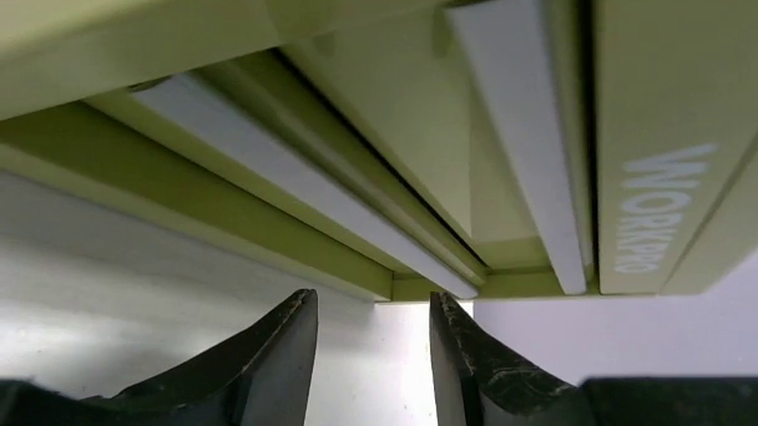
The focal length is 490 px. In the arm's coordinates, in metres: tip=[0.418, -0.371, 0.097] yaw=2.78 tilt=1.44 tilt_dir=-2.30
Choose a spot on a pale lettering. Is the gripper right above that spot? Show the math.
Pale lettering: pixel (657, 209)
Spot straight below the gripper: (166, 314)
Gap right in the image ≈ 0.014 m
Gap up in the image ≈ 0.023 m
Image right, in the arm's axes = (cos(yaw), sin(yaw)) = (cos(2.78), sin(2.78)) = (-0.935, 0.354)
Image up, in the arm's axes = (-sin(yaw), cos(yaw)) = (-0.354, -0.935)
Move = gap right · image right + gap up · image up = 0.014 · (-0.935, 0.354) + 0.023 · (-0.354, -0.935) = (-0.021, -0.017) m
Goal = tip + move = (0.418, -0.371) + (-0.021, -0.017) = (0.397, -0.388) m
Distance to move = √((-0.021)² + (-0.017)²) = 0.027 m
Lined up (within 0.02 m)? 0.027 ≥ 0.02, so no
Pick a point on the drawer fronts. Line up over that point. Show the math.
Drawer fronts: pixel (375, 92)
Spot straight below the gripper: (166, 314)
Gap right in the image ≈ -0.047 m (measured parallel to the ground, though from here the point appears right of the landing spot)
Gap up in the image ≈ 0.039 m
Image right, in the arm's axes = (cos(yaw), sin(yaw)) = (cos(2.78), sin(2.78)) = (-0.935, 0.354)
Image up, in the arm's axes = (-sin(yaw), cos(yaw)) = (-0.354, -0.935)
Move = gap right · image right + gap up · image up = -0.047 · (-0.935, 0.354) + 0.039 · (-0.354, -0.935) = (0.030, -0.053) m
Goal = tip + move = (0.418, -0.371) + (0.030, -0.053) = (0.448, -0.424) m
Distance to move = √(0.030² + (-0.053)²) = 0.061 m
Lined up before the move (within 0.02 m)? 0.061 ≥ 0.02, so no
